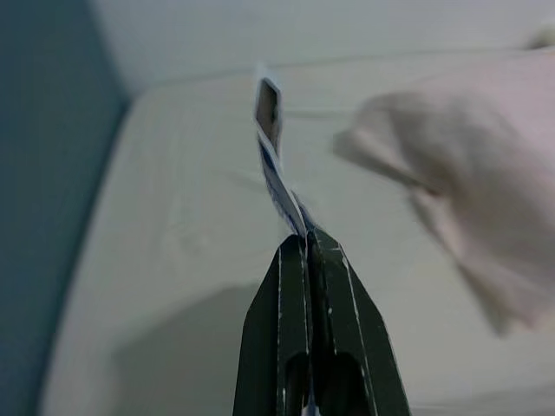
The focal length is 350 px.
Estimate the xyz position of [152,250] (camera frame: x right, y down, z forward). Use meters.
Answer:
(-0.209, 0.068, 0.579)

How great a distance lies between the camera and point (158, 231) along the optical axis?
60.5 centimetres

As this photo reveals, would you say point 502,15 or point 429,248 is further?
point 502,15

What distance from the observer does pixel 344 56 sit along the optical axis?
936 mm

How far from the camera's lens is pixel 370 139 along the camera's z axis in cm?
61.2

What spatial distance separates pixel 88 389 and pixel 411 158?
56.8 cm

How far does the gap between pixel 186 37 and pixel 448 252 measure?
2.493 ft

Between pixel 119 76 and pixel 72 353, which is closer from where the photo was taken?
pixel 72 353

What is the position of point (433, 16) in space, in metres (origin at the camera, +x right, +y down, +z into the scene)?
(0.383, -0.483, 0.875)

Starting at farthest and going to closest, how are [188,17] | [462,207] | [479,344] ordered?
[188,17]
[462,207]
[479,344]

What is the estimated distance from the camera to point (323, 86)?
851 mm

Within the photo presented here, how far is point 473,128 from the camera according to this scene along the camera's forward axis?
0.489m

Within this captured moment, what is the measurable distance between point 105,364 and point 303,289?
492mm

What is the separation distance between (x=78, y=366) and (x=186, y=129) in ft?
1.700

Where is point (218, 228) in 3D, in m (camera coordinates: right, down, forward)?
(-0.102, 0.031, 0.591)

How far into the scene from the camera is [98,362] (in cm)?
46.9

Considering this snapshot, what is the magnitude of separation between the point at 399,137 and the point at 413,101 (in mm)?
60

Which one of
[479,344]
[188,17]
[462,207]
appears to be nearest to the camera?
[479,344]

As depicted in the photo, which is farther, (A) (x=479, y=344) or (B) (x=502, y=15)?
(B) (x=502, y=15)

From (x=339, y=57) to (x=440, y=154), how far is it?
526mm

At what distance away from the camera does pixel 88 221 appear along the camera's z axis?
0.645 m

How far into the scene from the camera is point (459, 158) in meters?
0.499

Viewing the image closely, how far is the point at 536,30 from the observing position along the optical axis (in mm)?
937
